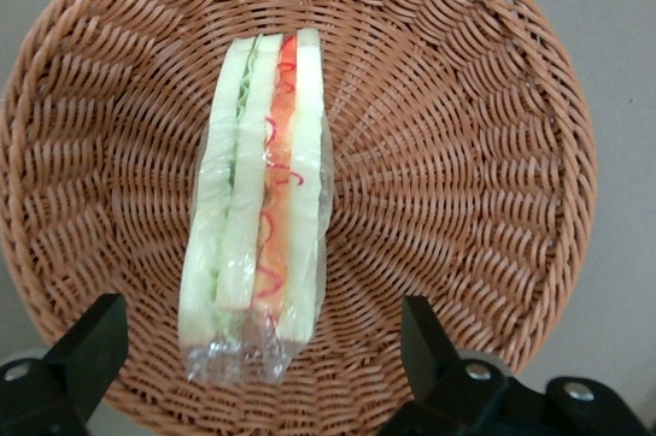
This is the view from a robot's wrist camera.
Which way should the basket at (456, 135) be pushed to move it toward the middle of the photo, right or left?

Left

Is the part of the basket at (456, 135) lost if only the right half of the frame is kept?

No

